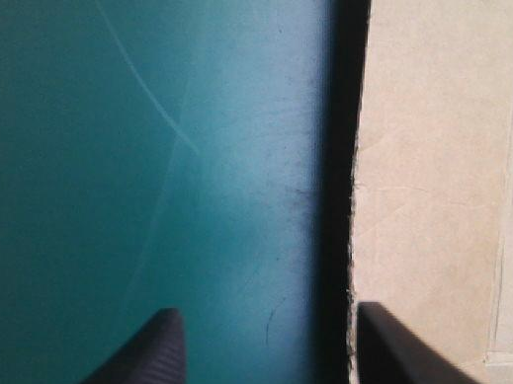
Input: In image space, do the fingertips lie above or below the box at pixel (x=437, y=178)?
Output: below
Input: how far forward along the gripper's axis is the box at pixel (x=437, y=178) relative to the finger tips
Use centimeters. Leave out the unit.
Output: 14.3
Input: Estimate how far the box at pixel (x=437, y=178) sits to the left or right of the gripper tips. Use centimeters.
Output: right by 8.9
